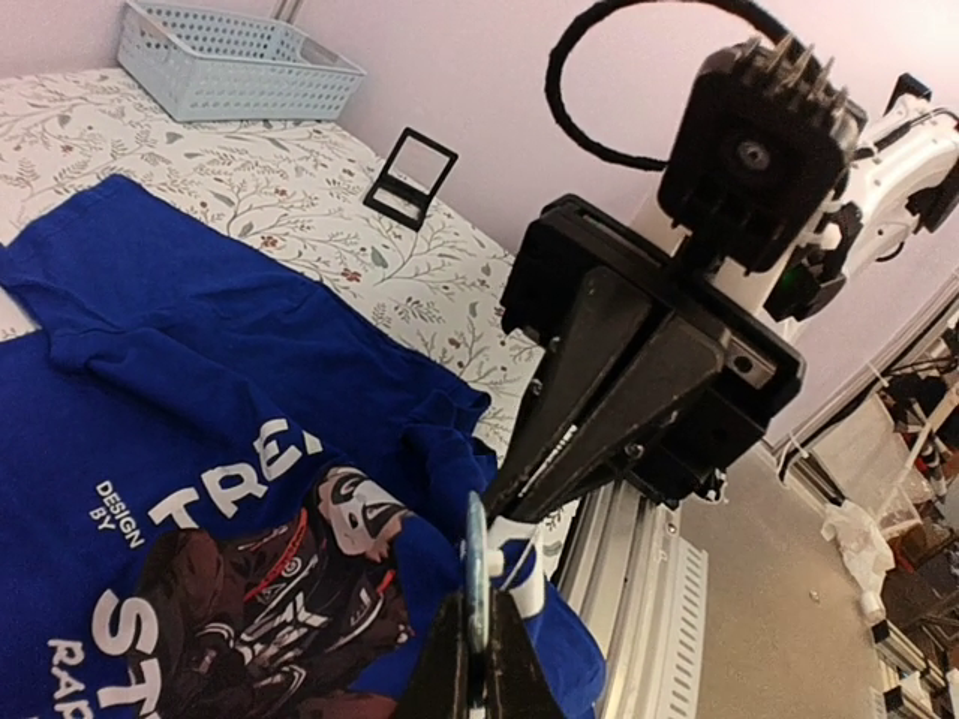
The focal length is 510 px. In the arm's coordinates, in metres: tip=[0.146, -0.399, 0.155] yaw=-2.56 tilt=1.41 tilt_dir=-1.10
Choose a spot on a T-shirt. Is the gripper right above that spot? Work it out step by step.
T-shirt: pixel (237, 475)
Going straight down, the gripper lands at: (291, 713)
Gap right in the picture ≈ -0.053 m
Gap up in the picture ≈ 0.107 m
Picture right, in the arm's axes = (cos(yaw), sin(yaw)) = (cos(-2.56), sin(-2.56)) = (-0.836, -0.549)
Picture up, in the arm's axes = (-sin(yaw), cos(yaw)) = (0.549, -0.836)
Move = gap right × picture right + gap up × picture up = -0.053 × (-0.836, -0.549) + 0.107 × (0.549, -0.836) = (0.103, -0.060) m
Target = tip + move = (0.146, -0.399) + (0.103, -0.060) = (0.249, -0.459) m
Length of the move = √(0.103² + (-0.060)²) = 0.119 m
Lined up (within 0.02 m)? 0.119 ≥ 0.02, so no
